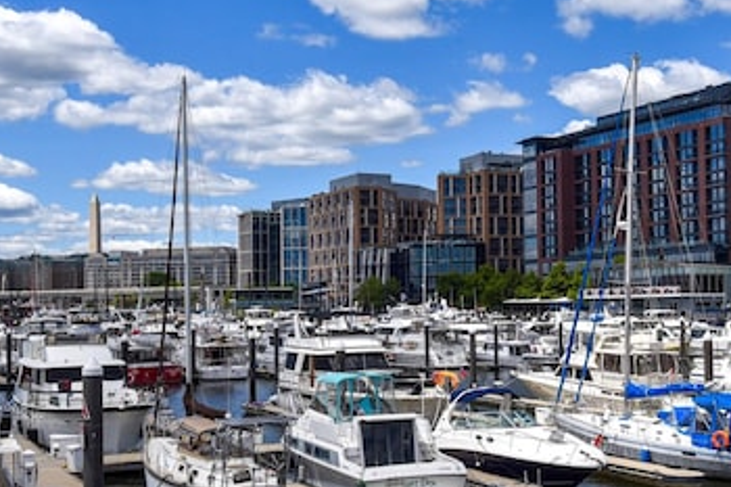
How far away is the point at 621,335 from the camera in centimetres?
5873

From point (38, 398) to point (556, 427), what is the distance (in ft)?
75.6

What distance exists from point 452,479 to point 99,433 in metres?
11.1

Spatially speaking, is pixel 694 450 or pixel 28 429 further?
pixel 28 429

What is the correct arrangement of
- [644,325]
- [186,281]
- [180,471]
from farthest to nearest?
1. [644,325]
2. [186,281]
3. [180,471]

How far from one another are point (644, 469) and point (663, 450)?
1.72 meters

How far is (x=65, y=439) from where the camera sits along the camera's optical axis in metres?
40.8

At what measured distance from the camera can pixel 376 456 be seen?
108ft

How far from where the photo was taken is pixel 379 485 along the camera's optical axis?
31883 millimetres

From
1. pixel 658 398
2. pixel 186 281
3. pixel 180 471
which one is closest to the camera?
pixel 180 471

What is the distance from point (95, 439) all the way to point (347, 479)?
9048 mm

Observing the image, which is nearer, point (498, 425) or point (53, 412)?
point (498, 425)

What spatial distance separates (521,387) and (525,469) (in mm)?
32016

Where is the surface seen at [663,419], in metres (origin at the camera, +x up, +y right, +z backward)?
(-6.79, 11.45, -40.73)

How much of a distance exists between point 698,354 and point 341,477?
44559 mm

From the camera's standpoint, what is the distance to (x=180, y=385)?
7754 cm

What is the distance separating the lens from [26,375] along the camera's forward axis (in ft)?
164

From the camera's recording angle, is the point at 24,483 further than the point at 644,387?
No

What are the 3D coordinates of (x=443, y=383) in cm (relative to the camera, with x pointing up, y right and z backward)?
(-808, 449, -6033)

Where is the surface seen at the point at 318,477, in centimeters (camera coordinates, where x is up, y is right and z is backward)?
(-787, -158, -3487)

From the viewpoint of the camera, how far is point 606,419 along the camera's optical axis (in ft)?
139

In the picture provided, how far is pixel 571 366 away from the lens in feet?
197

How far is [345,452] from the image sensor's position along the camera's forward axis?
33236mm
